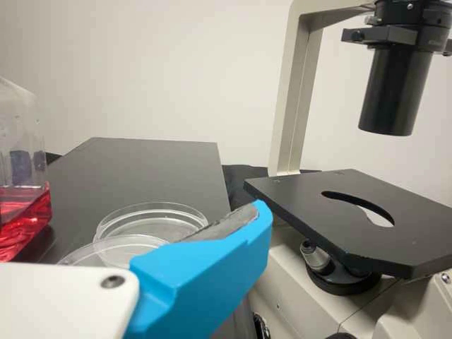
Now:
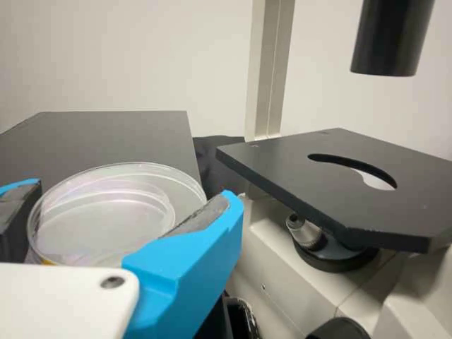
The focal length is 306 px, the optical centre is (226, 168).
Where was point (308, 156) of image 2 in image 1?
[322, 193]
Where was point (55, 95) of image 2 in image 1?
[99, 120]
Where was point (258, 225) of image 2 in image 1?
[276, 250]
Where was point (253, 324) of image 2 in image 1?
[267, 335]
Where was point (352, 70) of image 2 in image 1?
[359, 127]
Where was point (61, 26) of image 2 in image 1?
[111, 61]
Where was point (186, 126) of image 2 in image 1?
[217, 158]
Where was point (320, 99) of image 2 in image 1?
[341, 137]
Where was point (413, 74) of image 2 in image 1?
[411, 134]
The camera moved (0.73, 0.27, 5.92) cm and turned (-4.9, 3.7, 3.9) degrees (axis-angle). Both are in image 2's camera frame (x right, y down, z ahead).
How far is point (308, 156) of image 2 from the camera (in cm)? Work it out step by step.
In image 1: (322, 193)
Lens distortion: small
Without the rotation = (322, 193) rotated by (4.9, -3.7, -3.9) degrees = (301, 161)
Parallax in x = 301 - 308 = -7 px, too small to triangulate
Estimated depth ≈ 29.4 cm
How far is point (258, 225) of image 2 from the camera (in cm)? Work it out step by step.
In image 1: (276, 250)
Lens distortion: small
Without the rotation = (276, 250) rotated by (4.9, -3.7, -3.9) degrees = (260, 219)
Parallax in y = 219 - 225 = -6 px, too small to triangulate
Estimated depth ≈ 33.6 cm
